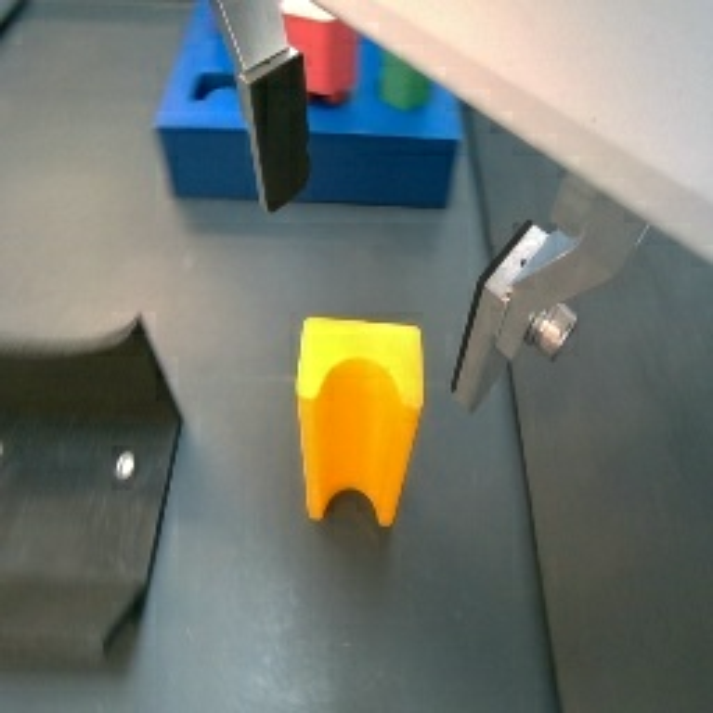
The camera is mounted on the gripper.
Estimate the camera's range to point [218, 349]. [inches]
Approx. 11.5 inches.
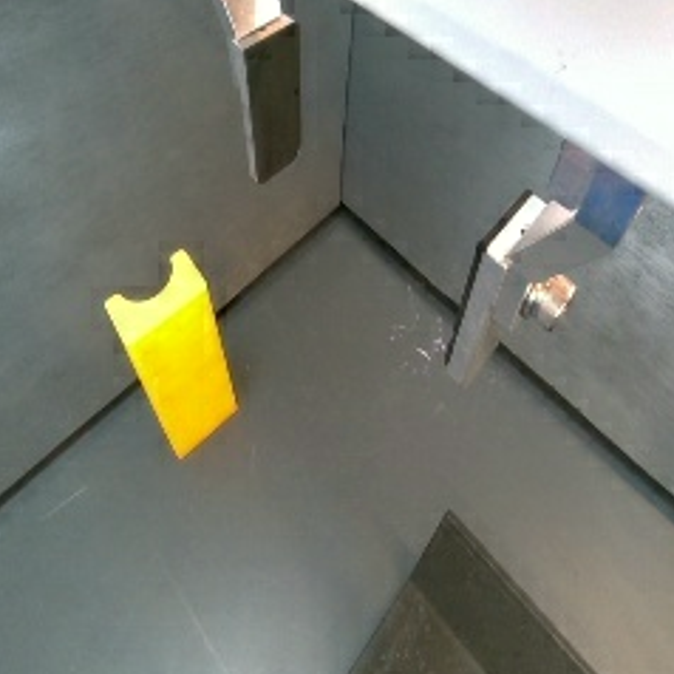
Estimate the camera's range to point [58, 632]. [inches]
Approx. 9.9 inches.
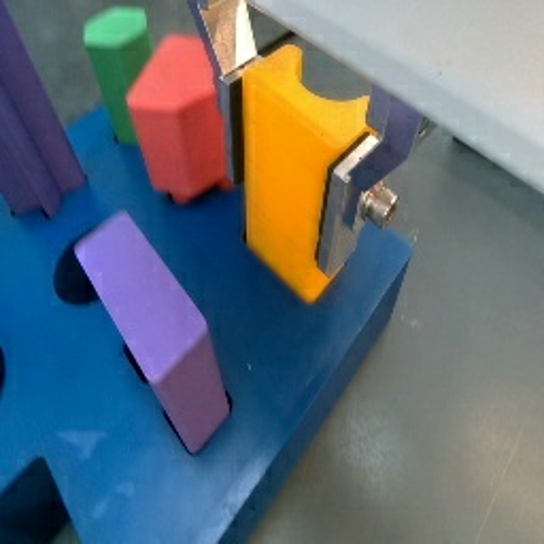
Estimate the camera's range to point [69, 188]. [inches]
Approx. 8.1 inches.
